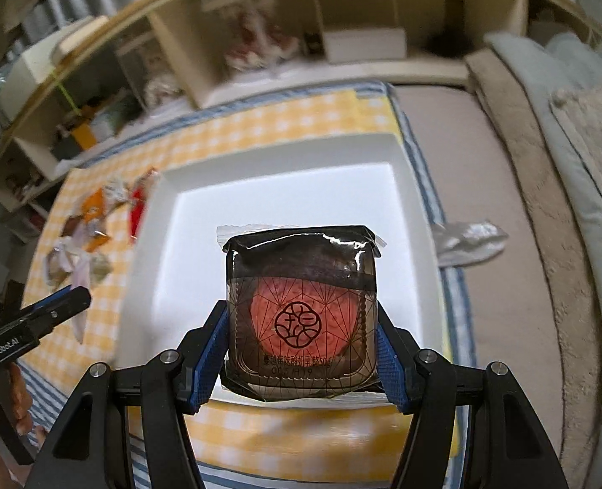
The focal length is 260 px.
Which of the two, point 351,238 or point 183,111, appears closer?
point 351,238

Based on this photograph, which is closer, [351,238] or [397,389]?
[397,389]

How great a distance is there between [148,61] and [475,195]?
2.249 feet

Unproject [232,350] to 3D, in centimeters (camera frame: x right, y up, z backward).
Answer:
(-2.9, -4.5, -10.0)

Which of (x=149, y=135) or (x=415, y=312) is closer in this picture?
(x=415, y=312)

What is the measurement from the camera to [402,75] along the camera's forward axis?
0.386 m

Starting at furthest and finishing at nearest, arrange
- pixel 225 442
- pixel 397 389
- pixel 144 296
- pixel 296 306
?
pixel 144 296 > pixel 225 442 > pixel 296 306 > pixel 397 389

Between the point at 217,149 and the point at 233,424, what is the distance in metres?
0.372

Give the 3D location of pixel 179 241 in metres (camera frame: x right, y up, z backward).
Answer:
(-0.159, 0.003, -0.315)

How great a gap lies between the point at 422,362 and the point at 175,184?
1.207 ft

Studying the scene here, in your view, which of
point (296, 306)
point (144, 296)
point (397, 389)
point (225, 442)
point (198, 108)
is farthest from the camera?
point (198, 108)

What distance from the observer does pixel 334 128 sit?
1.110 feet

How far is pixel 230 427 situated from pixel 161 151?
0.448 m

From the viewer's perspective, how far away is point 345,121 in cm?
33.8

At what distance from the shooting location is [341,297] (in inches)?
3.89

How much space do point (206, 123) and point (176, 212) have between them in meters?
0.181

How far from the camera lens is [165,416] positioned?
0.048 meters

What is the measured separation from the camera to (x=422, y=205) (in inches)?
8.55

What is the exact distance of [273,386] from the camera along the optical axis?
3.74 inches

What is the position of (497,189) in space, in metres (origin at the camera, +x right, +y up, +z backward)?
(0.271, 0.073, -0.275)

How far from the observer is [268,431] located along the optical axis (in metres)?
0.190

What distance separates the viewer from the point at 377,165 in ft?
0.994

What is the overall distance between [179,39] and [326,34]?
0.944 ft
